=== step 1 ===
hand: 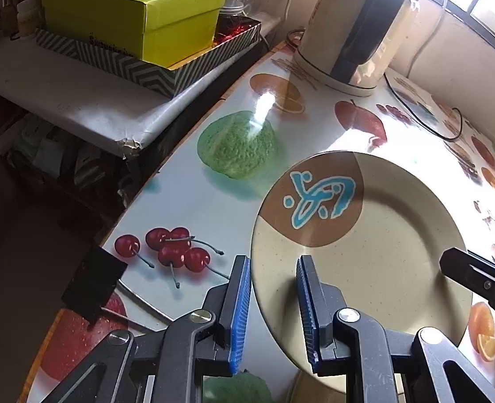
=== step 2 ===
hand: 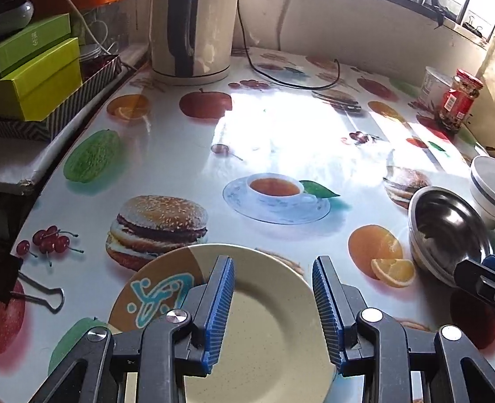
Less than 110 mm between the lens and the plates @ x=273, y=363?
no
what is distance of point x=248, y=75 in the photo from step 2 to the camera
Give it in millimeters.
458 mm
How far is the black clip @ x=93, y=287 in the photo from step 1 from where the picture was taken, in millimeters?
155 mm
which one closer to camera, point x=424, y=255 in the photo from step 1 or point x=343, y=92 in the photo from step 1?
point x=424, y=255 in the photo from step 1
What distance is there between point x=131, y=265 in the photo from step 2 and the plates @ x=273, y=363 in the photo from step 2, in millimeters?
139 mm
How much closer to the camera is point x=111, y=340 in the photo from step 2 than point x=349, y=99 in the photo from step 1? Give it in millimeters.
279 mm
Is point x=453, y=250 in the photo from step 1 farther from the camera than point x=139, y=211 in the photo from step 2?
no
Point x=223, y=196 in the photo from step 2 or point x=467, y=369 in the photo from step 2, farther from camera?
point x=223, y=196 in the photo from step 2
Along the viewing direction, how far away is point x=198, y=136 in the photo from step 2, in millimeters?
326 mm
